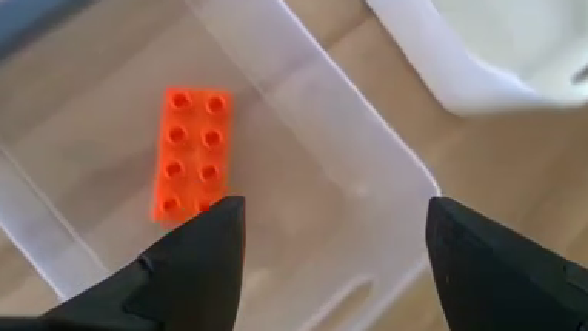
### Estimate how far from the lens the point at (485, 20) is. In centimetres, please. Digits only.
29.3

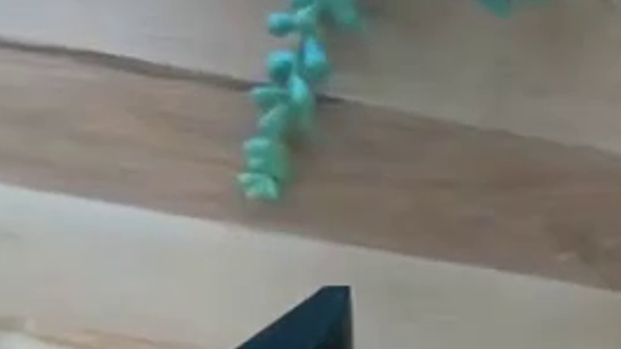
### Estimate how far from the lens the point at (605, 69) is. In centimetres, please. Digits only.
20.6

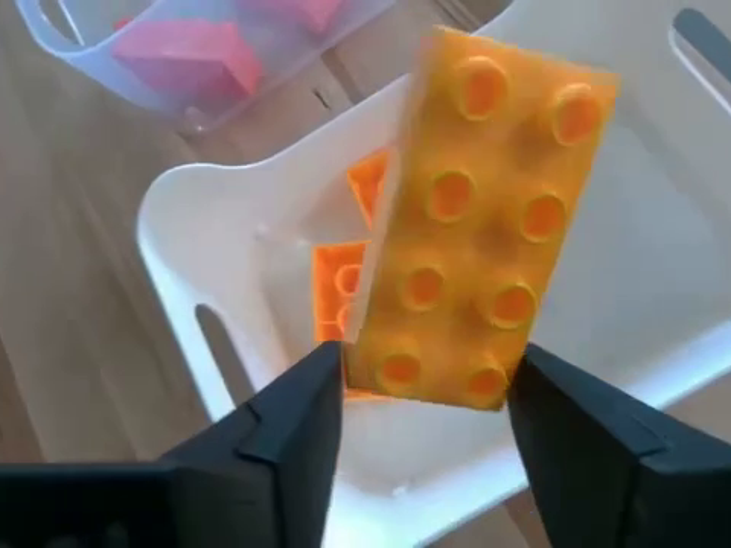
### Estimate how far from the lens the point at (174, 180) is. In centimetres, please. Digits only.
17.0

